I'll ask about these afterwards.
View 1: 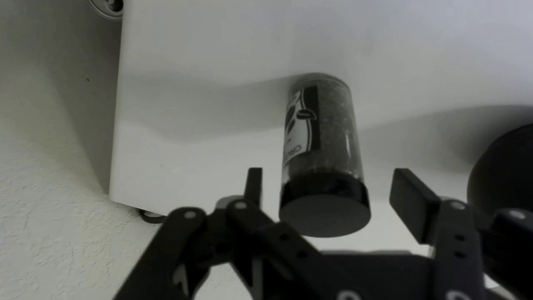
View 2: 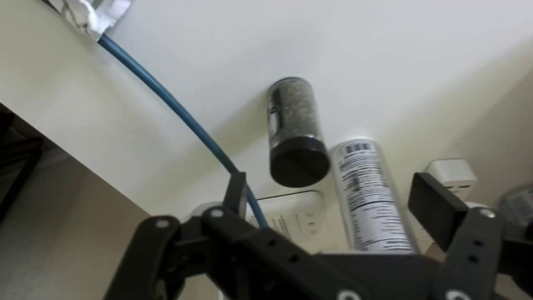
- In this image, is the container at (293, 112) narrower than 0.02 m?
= no
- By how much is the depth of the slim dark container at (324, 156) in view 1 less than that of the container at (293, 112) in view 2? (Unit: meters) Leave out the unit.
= 0.087
